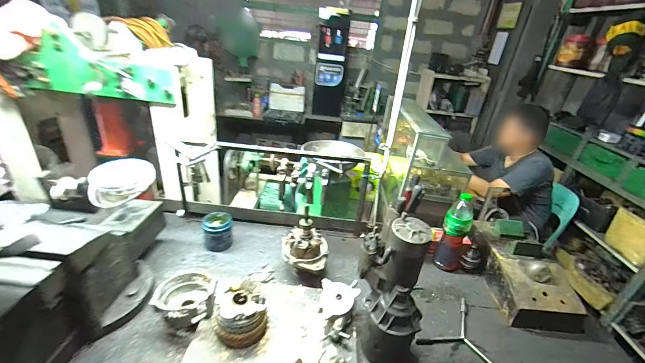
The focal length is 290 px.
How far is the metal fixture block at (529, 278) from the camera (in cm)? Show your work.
Edges: (475, 221), (583, 332)
Actual size ≈ 47.9 cm
Size in pixels = sqrt((583 - 475)^2 + (332 - 221)^2) = 155 px
Distance from the camera = focal length * actual size / size in pixels = 290 * 47.9 / 155 = 89.6 cm
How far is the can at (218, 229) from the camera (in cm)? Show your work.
Edges: (217, 211), (217, 252)
Actual size ≈ 13.8 cm
Size in pixels = 252 - 211 = 41 px
Distance from the camera = focal length * actual size / size in pixels = 290 * 13.8 / 41 = 97.6 cm
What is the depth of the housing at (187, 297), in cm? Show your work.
Edges: (149, 302), (213, 302)
Actual size ≈ 16.6 cm
Size in pixels = 213 - 149 = 64 px
Distance from the camera = focal length * actual size / size in pixels = 290 * 16.6 / 64 = 75.2 cm
